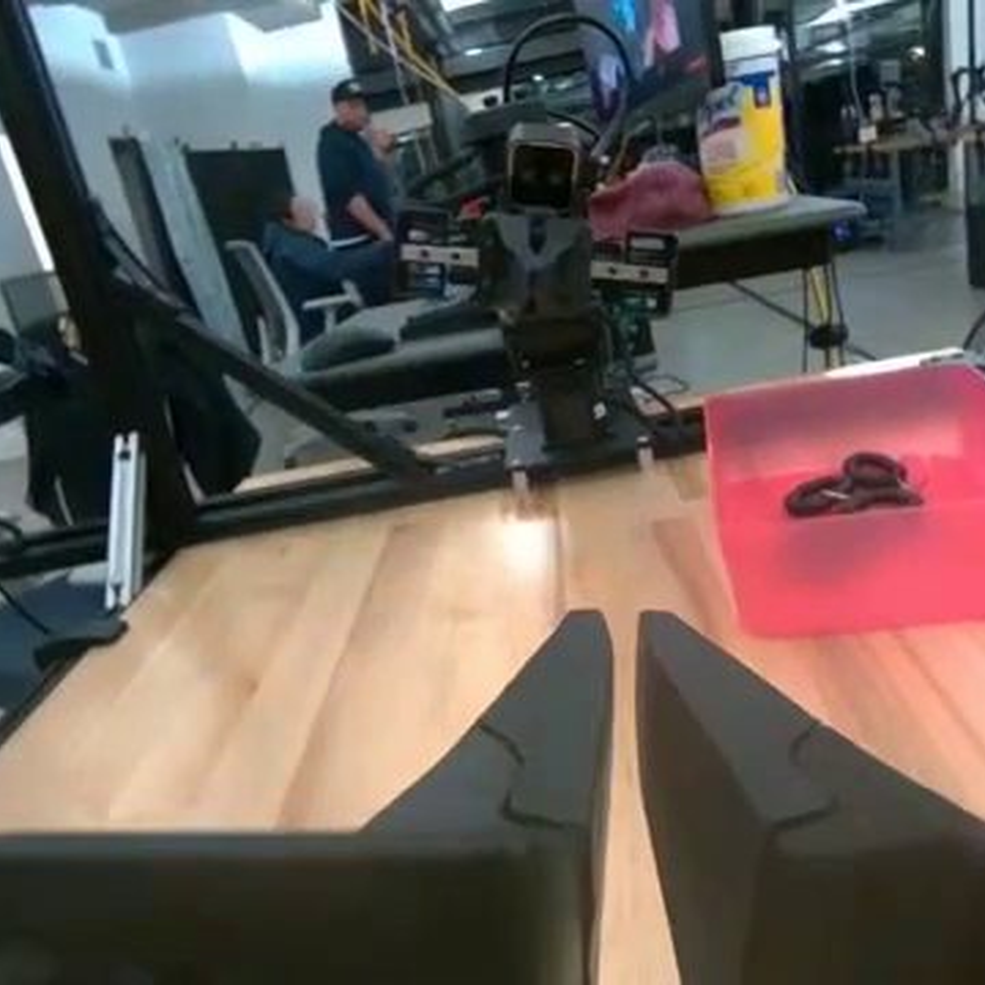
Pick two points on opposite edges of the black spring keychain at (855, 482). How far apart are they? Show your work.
True span ~ 7.8 cm
Endpoints: (792, 489), (907, 477)
Span in pixels = sqrt((907 - 792)**2 + (489 - 477)**2) = 116 px
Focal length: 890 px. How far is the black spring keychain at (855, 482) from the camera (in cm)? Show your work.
Depth = focal length * true span / span in pixels = 890 * 7.8 / 116 = 59.8 cm
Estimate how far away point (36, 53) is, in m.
0.661
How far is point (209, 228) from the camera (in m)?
5.189
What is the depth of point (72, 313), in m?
0.710
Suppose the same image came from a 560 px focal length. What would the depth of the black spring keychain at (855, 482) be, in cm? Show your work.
Depth = focal length * true span / span in pixels = 560 * 7.8 / 116 = 37.7 cm
